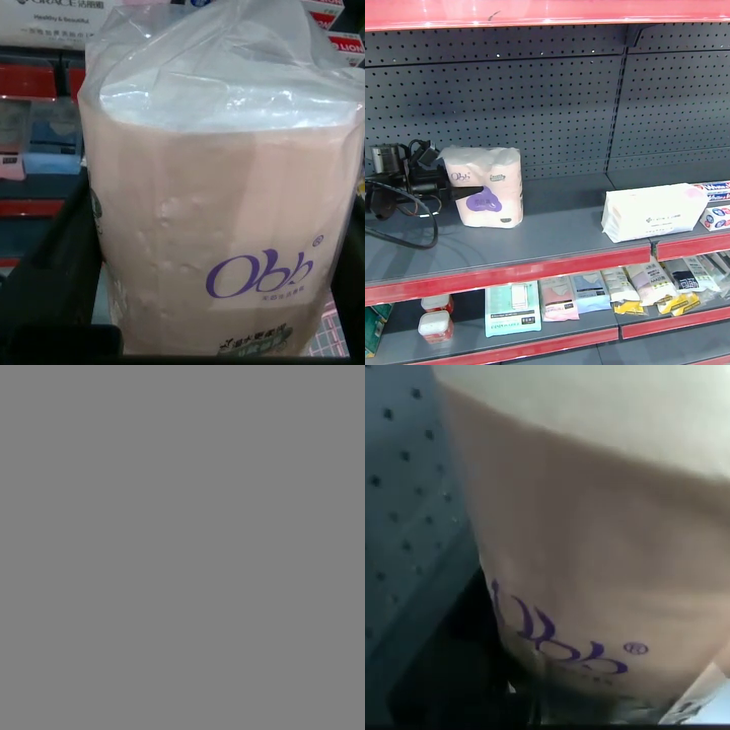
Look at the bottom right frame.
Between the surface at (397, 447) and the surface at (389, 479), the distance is two centimetres.
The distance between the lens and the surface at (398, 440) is twenty-five centimetres.
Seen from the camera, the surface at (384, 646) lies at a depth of twenty-four centimetres.
